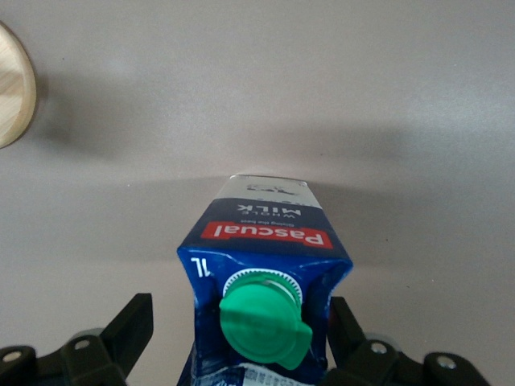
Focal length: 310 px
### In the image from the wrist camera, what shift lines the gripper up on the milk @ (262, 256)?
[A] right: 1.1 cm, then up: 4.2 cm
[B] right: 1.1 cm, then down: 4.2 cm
[A] right: 1.1 cm, then up: 4.2 cm

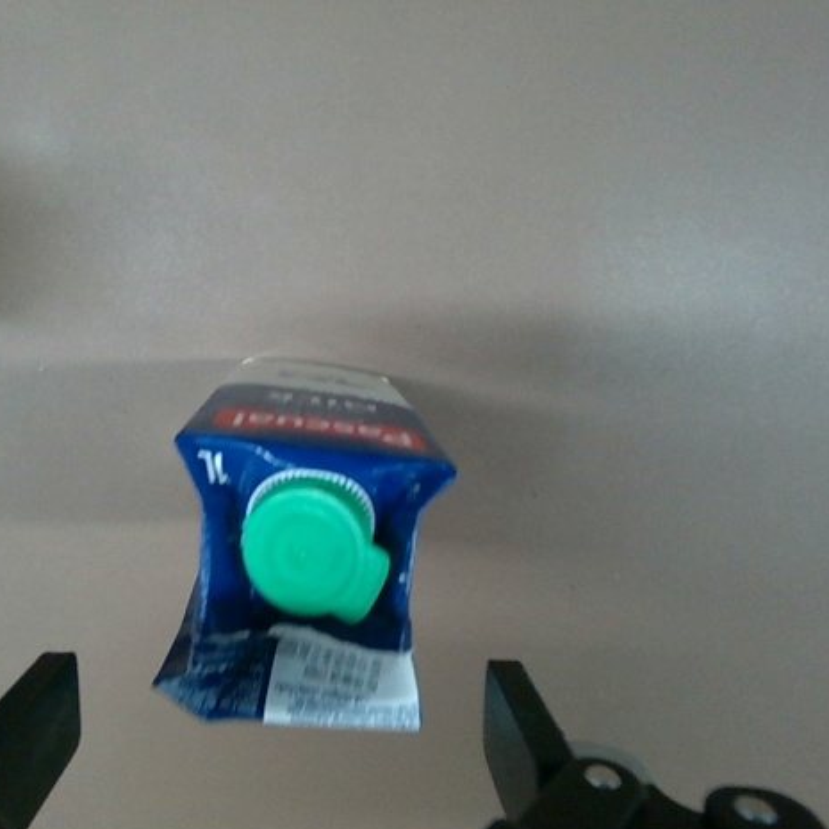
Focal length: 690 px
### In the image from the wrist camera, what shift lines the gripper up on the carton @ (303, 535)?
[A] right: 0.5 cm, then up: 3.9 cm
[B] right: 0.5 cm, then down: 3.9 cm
[A] right: 0.5 cm, then up: 3.9 cm

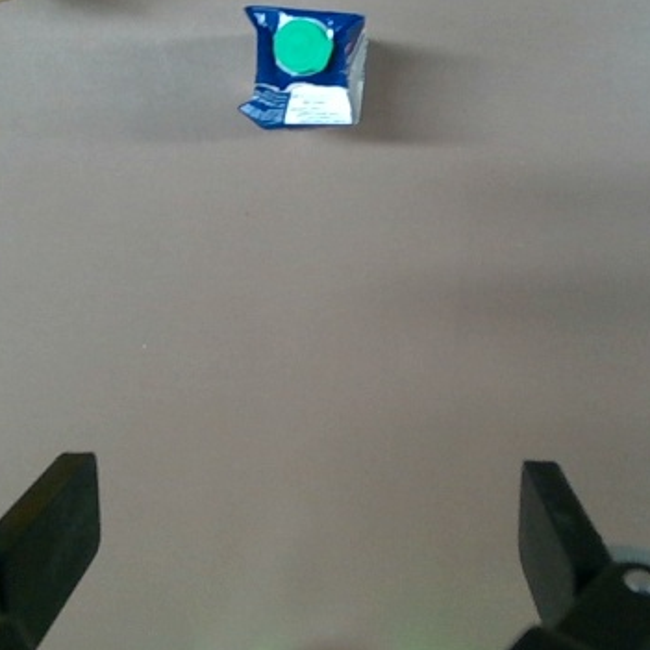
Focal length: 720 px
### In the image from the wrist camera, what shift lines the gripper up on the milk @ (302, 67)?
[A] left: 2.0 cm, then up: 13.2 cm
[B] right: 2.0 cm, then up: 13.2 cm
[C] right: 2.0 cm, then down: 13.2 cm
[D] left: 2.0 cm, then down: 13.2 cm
[A] left: 2.0 cm, then up: 13.2 cm

